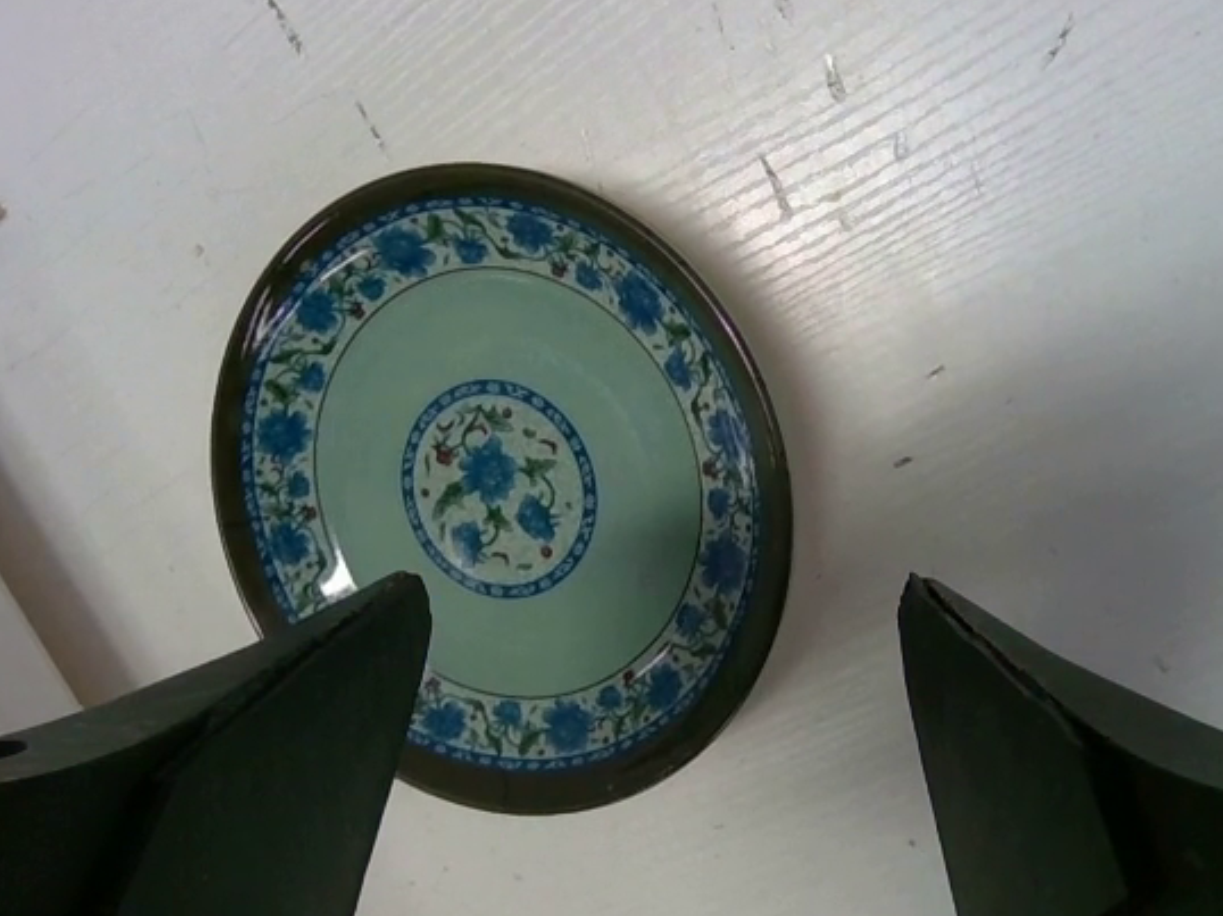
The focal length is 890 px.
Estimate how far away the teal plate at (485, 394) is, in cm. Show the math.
Real span ≈ 14.8 cm
Opposite edges: (282, 248), (731, 712)
Span in the image = √((731 − 282)² + (712 − 248)²) = 646 px
Distance = focal length × real span ÷ span in the image = 890 × 14.8 ÷ 646 = 20.4 cm
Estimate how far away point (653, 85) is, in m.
0.20
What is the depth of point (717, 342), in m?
0.18
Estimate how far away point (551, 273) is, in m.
0.20
